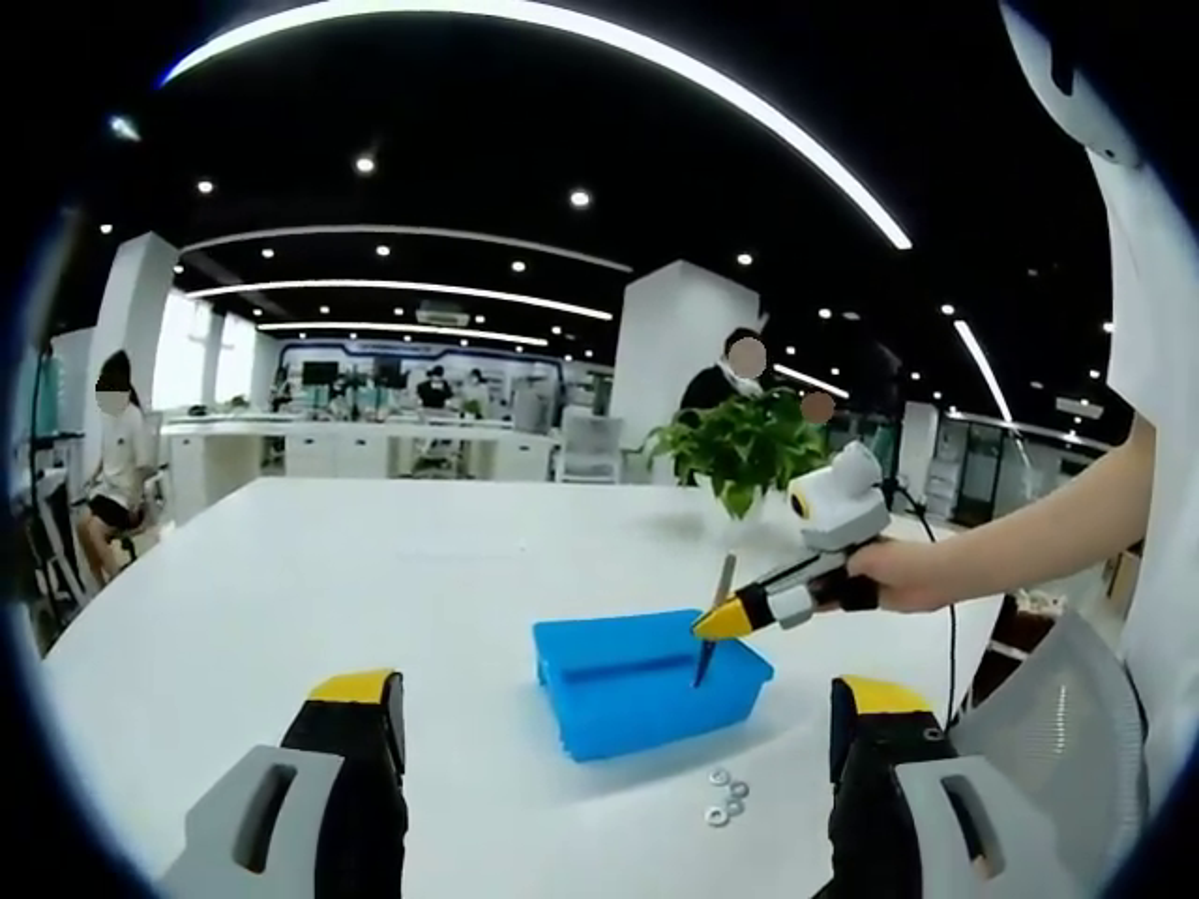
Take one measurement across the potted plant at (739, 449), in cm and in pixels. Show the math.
Actual size: about 20.0 cm
Opposite edges: (713, 409), (768, 492)
Size in the image = sqrt((768 - 713)^2 + (492 - 409)^2) = 100 px
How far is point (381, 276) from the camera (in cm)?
349.0
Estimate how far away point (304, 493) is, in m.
0.707
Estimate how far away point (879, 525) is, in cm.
25.6
